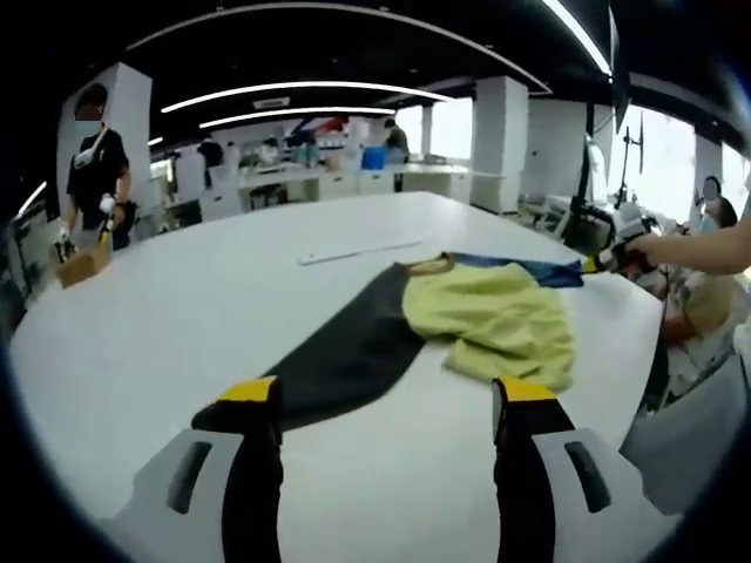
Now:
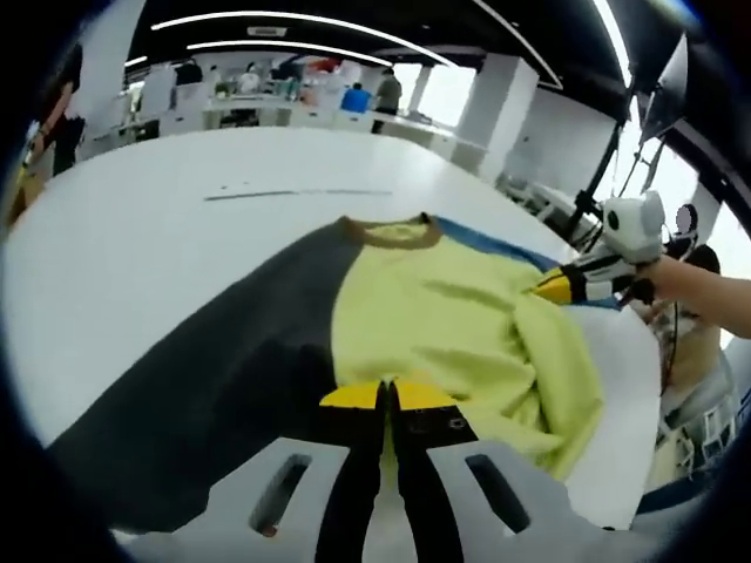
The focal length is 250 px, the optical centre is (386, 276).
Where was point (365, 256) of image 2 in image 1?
[413, 281]
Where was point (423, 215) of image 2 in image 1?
[443, 253]
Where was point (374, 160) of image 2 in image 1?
[404, 217]
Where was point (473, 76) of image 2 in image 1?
[471, 105]
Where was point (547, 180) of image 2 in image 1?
[560, 188]
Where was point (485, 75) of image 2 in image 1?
[480, 102]
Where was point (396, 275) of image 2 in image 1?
[431, 287]
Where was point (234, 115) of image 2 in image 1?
[262, 188]
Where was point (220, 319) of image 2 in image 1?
[347, 317]
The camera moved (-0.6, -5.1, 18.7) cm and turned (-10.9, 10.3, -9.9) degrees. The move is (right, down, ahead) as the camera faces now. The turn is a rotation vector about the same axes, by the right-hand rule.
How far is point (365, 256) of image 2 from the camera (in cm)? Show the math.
Same point in image 1: (413, 281)
Lens distortion: small
With the camera's turn undone = (413, 281) rotated by (10.9, -10.3, 9.9) degrees = (371, 234)
Parallax in y = 234 − 256 = -22 px
Pixels from centre = 234 − 276 = -42 px
Depth = (focal length × move down − pixels from centre × move ahead) ÷ parallax = (250 × (-5.1) − (-42) × 18.7) ÷ (-22) = (-1275 − (-785.4)) ÷ (-22) = -489.6 ÷ (-22) = 22.3 cm
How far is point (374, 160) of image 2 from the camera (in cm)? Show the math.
Same point in image 1: (404, 217)
Lens distortion: too large to triangulate
Estimated depth ≈ 55.5 cm
